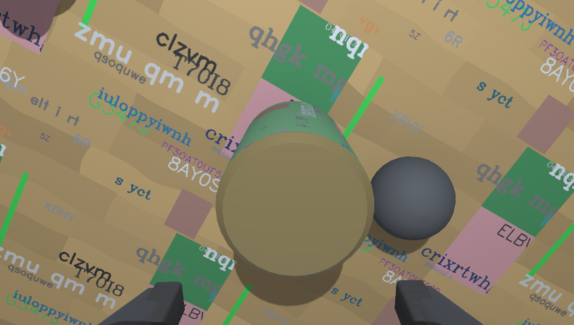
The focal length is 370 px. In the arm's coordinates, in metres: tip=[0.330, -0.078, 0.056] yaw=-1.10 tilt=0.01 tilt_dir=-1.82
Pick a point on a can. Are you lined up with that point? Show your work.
Can: pixel (294, 193)
Where the gripper would land: (289, 193)
Error right in the picture: about 0.003 m
Error up in the picture: about 0.000 m
Picture right, in the arm's axes = (cos(yaw), sin(yaw)) = (cos(-1.10), sin(-1.10)) = (0.454, -0.891)
Picture up, in the arm's axes = (-sin(yaw), cos(yaw)) = (0.891, 0.454)
Move = error right * picture right + error up * picture up = 0.003 * (0.454, -0.891) + 0.000 * (0.891, 0.454) = (0.001, -0.003) m
Target = tip + move = (0.330, -0.078) + (0.001, -0.003) = (0.331, -0.081) m
Distance to move = sqrt(0.001^2 + (-0.003)^2) = 0.003 m
Lined up (within 0.02 m)? 0.003 < 0.02, so yes
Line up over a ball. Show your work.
Ball: pixel (412, 198)
Where the gripper would land: (289, 193)
Error right in the picture: about 0.075 m
Error up in the picture: about -0.026 m
Picture right, in the arm's axes = (cos(yaw), sin(yaw)) = (cos(-1.10), sin(-1.10)) = (0.454, -0.891)
Picture up, in the arm's axes = (-sin(yaw), cos(yaw)) = (0.891, 0.454)
Move = error right * picture right + error up * picture up = 0.075 * (0.454, -0.891) + (-0.026) * (0.891, 0.454) = (0.011, -0.079) m
Target = tip + move = (0.330, -0.078) + (0.011, -0.079) = (0.341, -0.157) m
Distance to move = sqrt(0.011^2 + (-0.079)^2) = 0.080 m
Lined up already (within 0.02 m)? 0.080 >= 0.02, so no
